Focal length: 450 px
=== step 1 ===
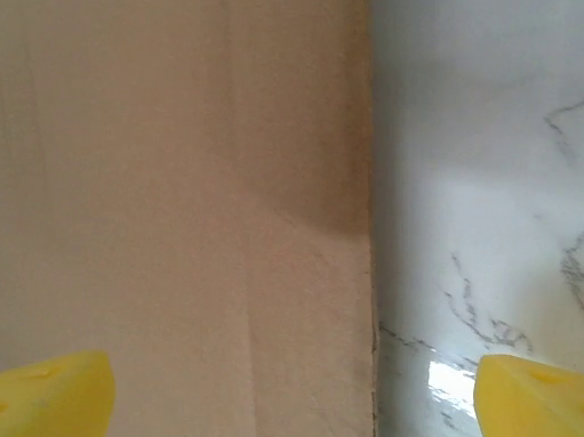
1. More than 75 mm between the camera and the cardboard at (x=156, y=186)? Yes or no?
Yes.
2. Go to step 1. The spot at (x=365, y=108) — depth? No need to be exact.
Approximately 110 mm.
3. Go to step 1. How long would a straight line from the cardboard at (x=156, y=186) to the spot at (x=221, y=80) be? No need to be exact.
Approximately 56 mm.
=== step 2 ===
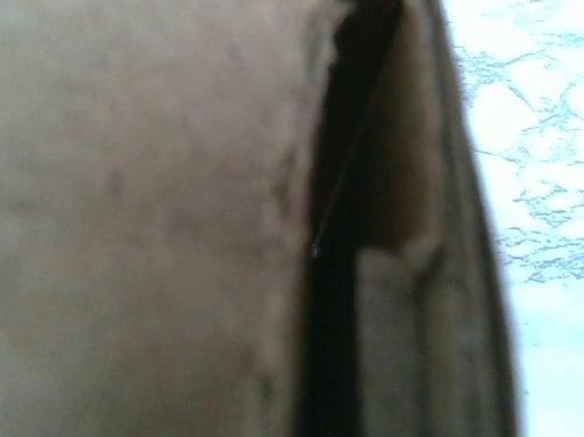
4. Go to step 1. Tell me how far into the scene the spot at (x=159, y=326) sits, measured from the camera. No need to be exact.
Approximately 190 mm.
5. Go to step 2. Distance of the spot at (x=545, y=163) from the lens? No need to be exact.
Approximately 191 mm.
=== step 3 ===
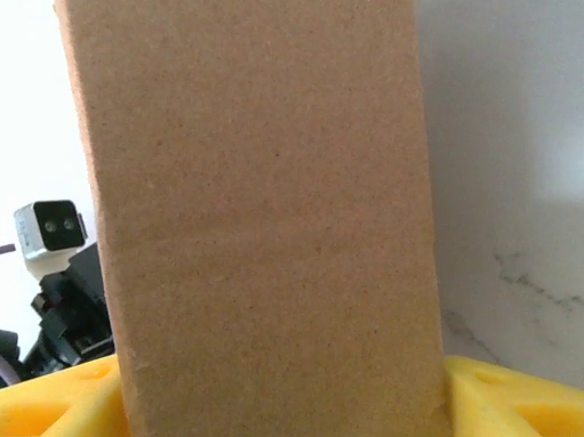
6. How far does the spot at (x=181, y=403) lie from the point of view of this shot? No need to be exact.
Approximately 68 mm.
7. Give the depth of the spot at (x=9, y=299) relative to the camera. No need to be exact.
Approximately 685 mm.
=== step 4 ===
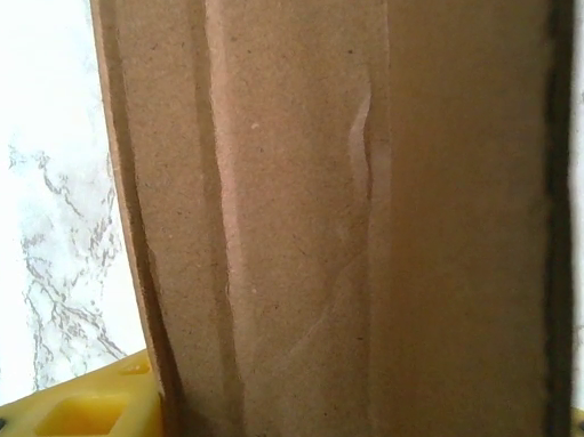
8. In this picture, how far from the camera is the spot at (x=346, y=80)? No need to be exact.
Approximately 61 mm.
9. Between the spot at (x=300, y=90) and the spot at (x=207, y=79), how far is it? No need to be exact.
Approximately 13 mm.
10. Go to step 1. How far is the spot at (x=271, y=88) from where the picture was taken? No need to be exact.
Approximately 120 mm.
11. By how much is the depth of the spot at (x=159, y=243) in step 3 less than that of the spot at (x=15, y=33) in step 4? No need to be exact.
138 mm.
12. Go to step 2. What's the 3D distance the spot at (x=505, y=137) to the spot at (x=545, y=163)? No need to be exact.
Approximately 20 mm.
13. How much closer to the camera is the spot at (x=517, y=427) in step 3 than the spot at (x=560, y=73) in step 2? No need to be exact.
143 mm.
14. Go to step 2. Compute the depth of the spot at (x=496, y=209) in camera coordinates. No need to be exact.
Approximately 184 mm.
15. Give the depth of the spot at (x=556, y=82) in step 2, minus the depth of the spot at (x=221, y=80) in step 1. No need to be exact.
69 mm.
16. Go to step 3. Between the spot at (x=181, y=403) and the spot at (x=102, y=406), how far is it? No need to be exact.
Approximately 13 mm.
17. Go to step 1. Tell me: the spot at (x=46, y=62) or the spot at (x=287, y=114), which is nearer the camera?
The spot at (x=287, y=114).
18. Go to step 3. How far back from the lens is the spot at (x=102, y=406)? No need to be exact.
Approximately 70 mm.
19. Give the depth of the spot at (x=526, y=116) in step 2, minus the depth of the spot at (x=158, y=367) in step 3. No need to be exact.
132 mm.
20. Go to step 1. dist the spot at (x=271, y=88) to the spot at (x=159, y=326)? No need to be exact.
Approximately 118 mm.
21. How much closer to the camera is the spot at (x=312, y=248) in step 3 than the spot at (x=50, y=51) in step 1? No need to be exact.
135 mm.
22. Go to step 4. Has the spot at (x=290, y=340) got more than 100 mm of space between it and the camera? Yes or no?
No.
